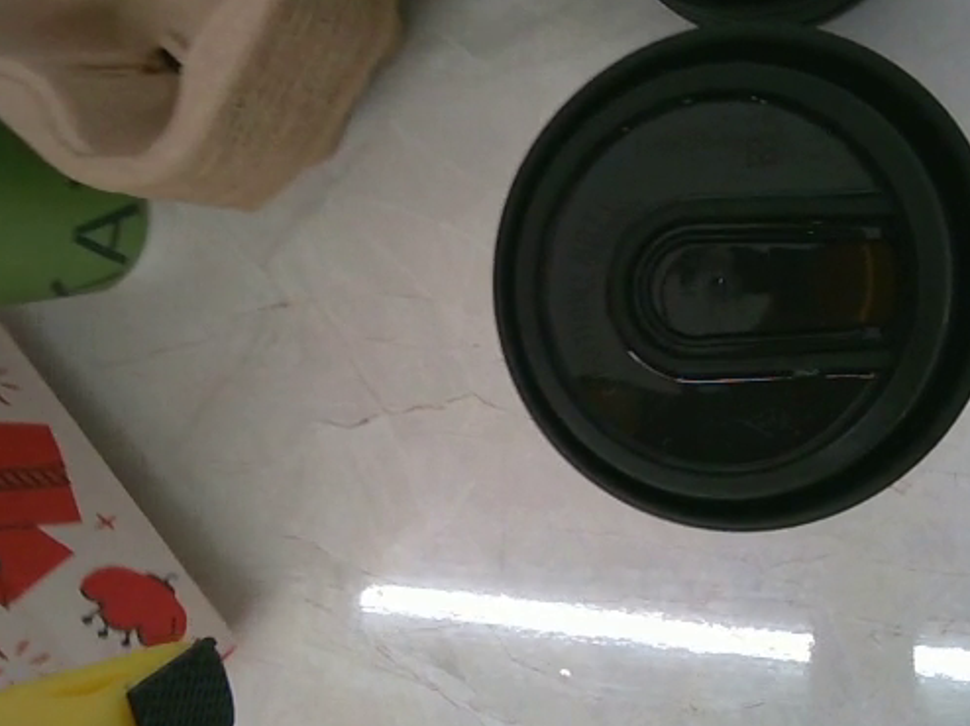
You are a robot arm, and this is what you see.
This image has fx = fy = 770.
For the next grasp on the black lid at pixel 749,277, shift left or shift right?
right
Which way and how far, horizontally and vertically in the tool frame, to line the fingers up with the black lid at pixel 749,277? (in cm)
right 2.3 centimetres and up 3.4 centimetres
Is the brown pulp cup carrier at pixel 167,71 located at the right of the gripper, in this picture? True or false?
false
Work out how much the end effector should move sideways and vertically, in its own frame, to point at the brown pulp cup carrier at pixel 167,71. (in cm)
left 13.2 centimetres and up 5.7 centimetres
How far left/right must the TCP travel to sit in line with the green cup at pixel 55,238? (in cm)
left 18.3 centimetres
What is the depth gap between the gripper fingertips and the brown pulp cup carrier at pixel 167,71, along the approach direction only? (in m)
0.183 metres
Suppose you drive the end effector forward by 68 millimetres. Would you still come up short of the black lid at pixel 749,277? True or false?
false
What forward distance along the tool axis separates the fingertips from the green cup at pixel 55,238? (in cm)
18.5 centimetres
